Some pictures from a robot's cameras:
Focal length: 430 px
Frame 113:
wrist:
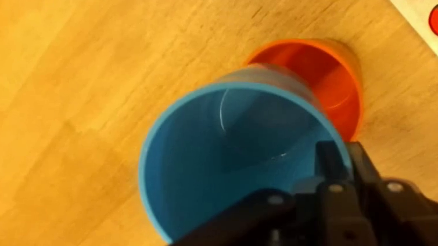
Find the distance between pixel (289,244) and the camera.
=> Measured from the camera, pixel (289,244) is 119 mm away.
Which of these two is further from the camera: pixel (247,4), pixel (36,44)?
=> Of the pair pixel (247,4) and pixel (36,44), the one farther out is pixel (36,44).
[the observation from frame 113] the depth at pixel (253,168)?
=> The estimated depth of pixel (253,168) from the camera is 228 mm.
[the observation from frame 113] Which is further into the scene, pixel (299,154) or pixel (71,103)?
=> Between pixel (299,154) and pixel (71,103), the one lying at greater depth is pixel (71,103).
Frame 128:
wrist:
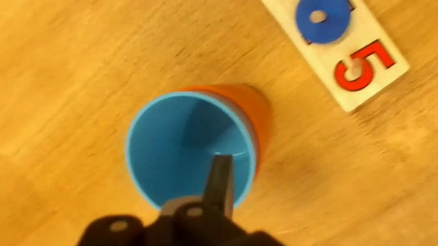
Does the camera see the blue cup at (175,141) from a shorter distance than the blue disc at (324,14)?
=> nope
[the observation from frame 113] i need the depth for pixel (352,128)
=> Pixel (352,128) appears at a camera distance of 244 mm.
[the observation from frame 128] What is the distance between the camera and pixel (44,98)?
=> From the lens, pixel (44,98) is about 393 mm away.
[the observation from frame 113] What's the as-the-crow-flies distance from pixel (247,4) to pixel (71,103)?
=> Pixel (71,103) lies at a distance from pixel (247,4) of about 204 mm.
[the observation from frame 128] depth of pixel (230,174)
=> In camera coordinates, pixel (230,174) has a depth of 143 mm.
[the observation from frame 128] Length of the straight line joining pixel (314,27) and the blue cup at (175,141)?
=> Taking depth into account, pixel (314,27) and the blue cup at (175,141) are 132 mm apart.
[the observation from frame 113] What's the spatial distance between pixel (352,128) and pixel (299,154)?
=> The vector from pixel (352,128) to pixel (299,154) has a length of 42 mm.
